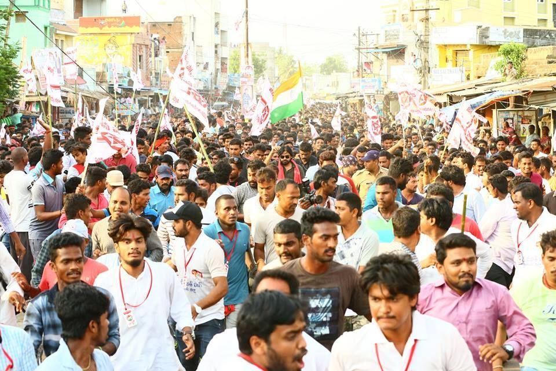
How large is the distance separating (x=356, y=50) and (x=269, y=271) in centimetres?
7380

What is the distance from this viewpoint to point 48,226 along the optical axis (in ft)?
32.4

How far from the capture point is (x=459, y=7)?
203 ft

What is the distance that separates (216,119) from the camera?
32.8 meters

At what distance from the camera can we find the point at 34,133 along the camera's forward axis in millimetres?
21562

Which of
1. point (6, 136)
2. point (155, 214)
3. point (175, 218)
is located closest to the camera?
point (175, 218)

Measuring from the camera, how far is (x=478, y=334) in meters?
4.77

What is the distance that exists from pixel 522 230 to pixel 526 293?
2621 mm

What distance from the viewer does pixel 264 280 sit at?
4152mm

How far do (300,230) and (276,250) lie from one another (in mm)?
279

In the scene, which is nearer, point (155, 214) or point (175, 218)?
point (175, 218)

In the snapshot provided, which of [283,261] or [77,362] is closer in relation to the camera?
[77,362]

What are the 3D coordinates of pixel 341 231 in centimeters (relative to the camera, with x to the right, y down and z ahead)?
(49, 35, 682)

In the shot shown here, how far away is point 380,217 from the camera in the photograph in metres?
7.96

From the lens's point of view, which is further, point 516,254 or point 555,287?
point 516,254

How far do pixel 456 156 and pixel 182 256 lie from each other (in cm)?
617

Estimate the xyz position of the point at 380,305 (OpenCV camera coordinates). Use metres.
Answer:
(0.46, 0.54, 4.00)

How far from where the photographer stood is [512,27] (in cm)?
4900

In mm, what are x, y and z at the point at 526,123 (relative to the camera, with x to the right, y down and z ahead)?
(7367, -1827, 26203)

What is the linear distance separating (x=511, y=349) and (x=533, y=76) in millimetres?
28515

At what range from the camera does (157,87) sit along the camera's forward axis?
74.8 meters

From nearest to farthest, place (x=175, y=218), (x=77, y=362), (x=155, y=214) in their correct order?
(x=77, y=362) → (x=175, y=218) → (x=155, y=214)

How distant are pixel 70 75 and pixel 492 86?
54.8 feet
